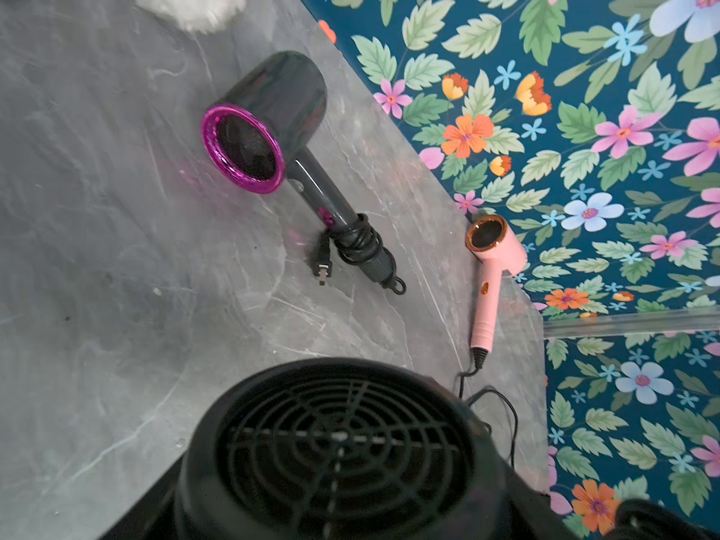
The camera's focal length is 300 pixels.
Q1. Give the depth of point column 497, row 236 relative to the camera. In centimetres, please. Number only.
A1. 57.0

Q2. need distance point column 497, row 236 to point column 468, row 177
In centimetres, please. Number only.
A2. 11.6

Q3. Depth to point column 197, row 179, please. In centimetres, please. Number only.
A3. 25.3

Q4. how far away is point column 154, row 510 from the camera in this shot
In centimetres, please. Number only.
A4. 6.2

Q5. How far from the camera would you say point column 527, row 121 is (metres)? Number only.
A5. 0.474

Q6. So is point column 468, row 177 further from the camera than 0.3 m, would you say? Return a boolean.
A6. True

